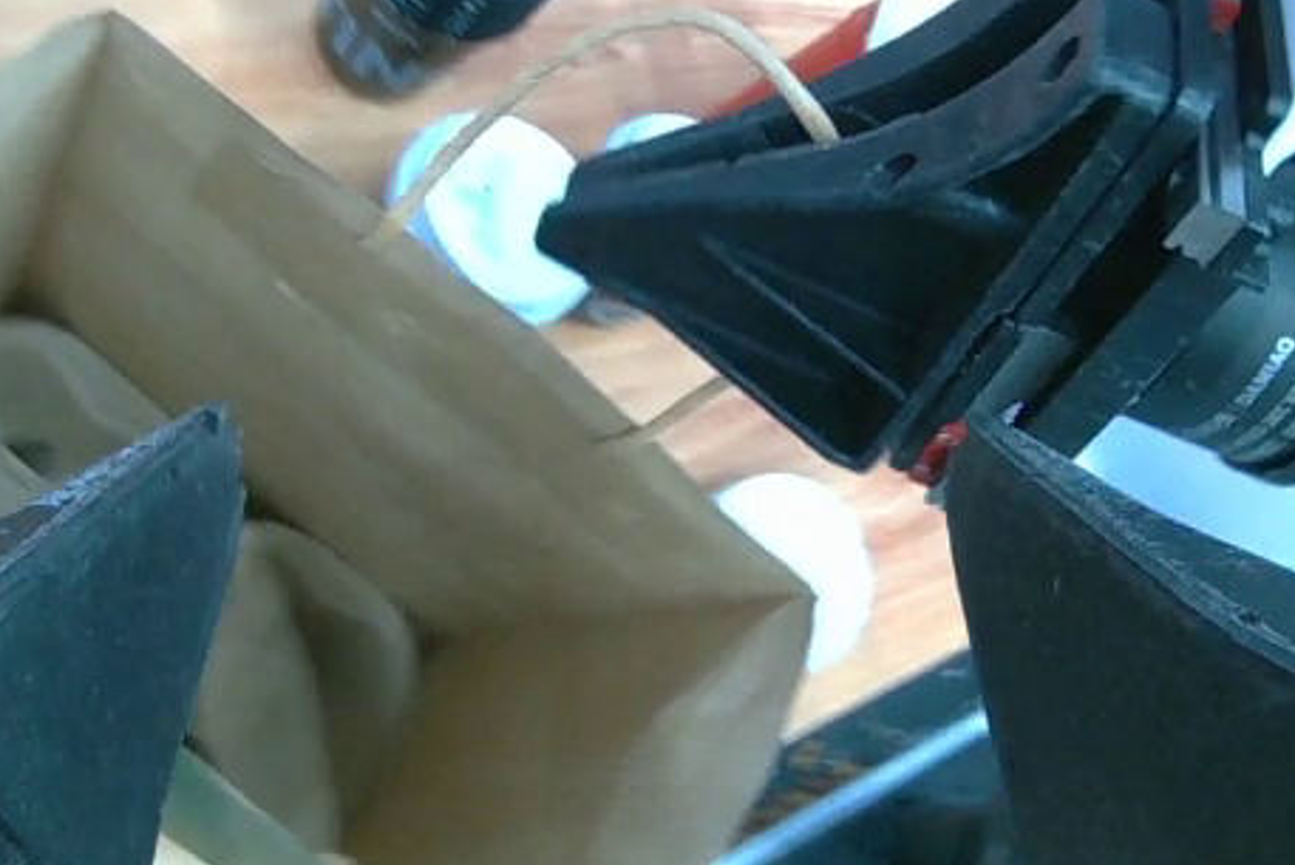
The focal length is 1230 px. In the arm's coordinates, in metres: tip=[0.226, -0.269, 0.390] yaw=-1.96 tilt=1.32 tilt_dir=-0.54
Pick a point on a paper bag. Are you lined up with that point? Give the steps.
Paper bag: pixel (86, 202)
Where the gripper would land, going straight down: (70, 674)
Offset right in the picture ~ -0.041 m
Offset up in the picture ~ 0.110 m
Picture right, in the arm's axes = (cos(yaw), sin(yaw)) = (cos(-1.96), sin(-1.96)) = (-0.379, -0.925)
Picture up, in the arm's axes = (-sin(yaw), cos(yaw)) = (0.925, -0.379)
Move = offset right * picture right + offset up * picture up = -0.041 * (-0.379, -0.925) + 0.110 * (0.925, -0.379) = (0.117, -0.004) m
New position = tip + move = (0.226, -0.269) + (0.117, -0.004) = (0.343, -0.273) m
Length of the move = sqrt(0.117**2 + (-0.004)**2) = 0.117 m
Lined up (within 0.02 m)? 0.117 >= 0.02, so no
